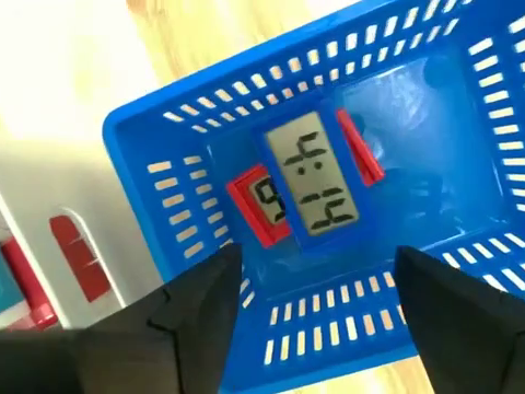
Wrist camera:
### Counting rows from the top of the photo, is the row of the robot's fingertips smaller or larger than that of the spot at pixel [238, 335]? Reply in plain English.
The row number is smaller for the robot's fingertips.

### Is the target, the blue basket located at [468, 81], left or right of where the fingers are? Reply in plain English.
Relative to the gripper, the blue basket located at [468, 81] is on the right.

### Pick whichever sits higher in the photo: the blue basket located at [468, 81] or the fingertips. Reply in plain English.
The blue basket located at [468, 81] is higher in the photo.

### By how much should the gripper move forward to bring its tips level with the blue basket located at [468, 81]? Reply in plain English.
Along the gripper's pointing direction, the blue basket located at [468, 81] lies ahead of the fingertips by 6.7 centimeters.

